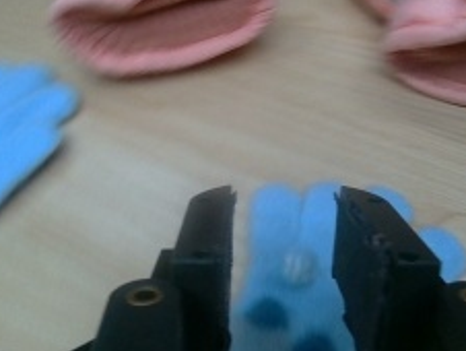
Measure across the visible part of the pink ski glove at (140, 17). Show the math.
Actual span ≈ 9.6 cm
Edges: (52, 17), (271, 17)
Span in pixels = 271 − 52 = 219 px
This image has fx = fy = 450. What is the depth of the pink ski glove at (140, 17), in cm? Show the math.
Depth = focal length × actual span / span in pixels = 450 × 9.6 / 219 = 19.7 cm
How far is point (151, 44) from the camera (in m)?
0.206
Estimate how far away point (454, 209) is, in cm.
17.0
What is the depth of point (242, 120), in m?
0.201
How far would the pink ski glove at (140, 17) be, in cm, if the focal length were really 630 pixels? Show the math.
Depth = focal length × actual span / span in pixels = 630 × 9.6 / 219 = 27.6 cm
